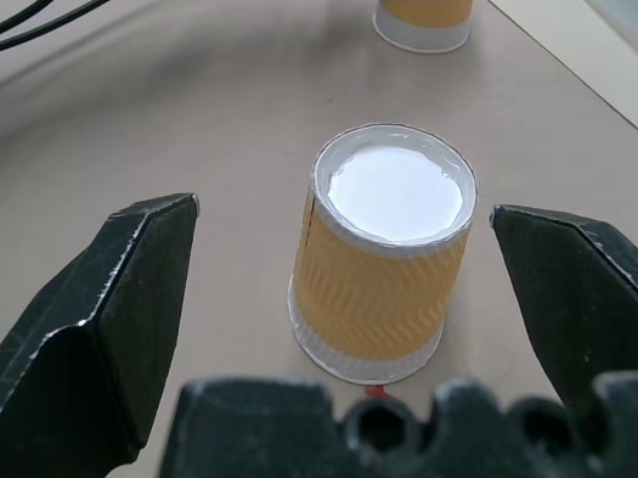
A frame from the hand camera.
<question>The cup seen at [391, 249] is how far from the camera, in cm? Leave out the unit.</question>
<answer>14.9</answer>
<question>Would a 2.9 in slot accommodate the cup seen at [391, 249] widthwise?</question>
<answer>Yes.</answer>
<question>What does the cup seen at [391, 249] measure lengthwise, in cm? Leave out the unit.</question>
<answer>10.4</answer>
